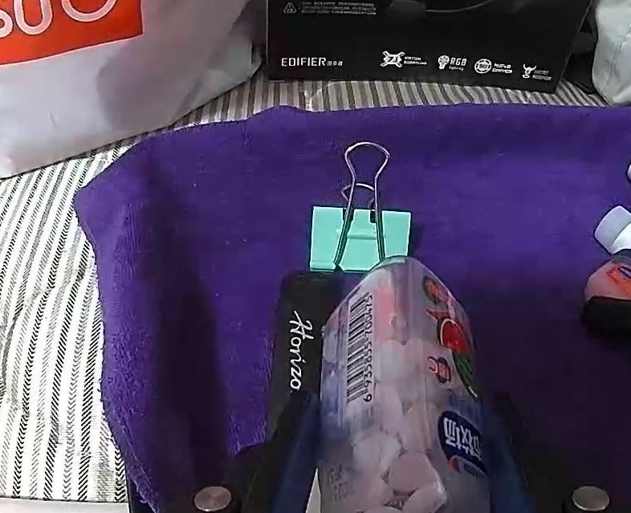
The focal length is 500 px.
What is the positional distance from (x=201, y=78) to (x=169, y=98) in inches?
0.98

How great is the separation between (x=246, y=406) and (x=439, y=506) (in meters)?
0.106

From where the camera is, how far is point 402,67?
30.5 centimetres

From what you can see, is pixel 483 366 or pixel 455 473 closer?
pixel 455 473

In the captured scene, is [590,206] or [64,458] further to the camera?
[590,206]

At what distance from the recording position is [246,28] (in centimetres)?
28.0

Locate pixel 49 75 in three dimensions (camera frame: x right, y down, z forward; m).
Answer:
(-0.130, -0.086, 0.200)

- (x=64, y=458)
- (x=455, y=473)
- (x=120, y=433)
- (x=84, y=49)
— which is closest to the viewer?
(x=455, y=473)

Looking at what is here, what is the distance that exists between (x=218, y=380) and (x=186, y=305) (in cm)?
3.3

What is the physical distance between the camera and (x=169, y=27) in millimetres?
216

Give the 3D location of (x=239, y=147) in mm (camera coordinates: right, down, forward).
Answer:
(-36, -50, 221)

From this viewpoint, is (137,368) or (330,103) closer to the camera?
(137,368)

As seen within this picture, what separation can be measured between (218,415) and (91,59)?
167 millimetres

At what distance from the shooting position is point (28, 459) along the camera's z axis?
16.1 cm

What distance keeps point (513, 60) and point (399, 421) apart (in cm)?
29.5

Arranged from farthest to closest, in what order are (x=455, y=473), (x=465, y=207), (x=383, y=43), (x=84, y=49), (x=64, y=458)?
(x=383, y=43) > (x=465, y=207) > (x=84, y=49) > (x=64, y=458) > (x=455, y=473)

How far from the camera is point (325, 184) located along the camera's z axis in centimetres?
23.4

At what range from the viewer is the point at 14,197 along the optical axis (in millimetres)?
249

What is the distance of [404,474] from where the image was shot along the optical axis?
8.0 cm

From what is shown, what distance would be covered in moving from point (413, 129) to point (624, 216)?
0.114 meters

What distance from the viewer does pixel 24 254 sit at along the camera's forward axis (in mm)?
223

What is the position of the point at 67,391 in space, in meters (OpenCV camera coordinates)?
(-0.105, 0.053, 0.180)

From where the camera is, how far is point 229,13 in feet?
0.835
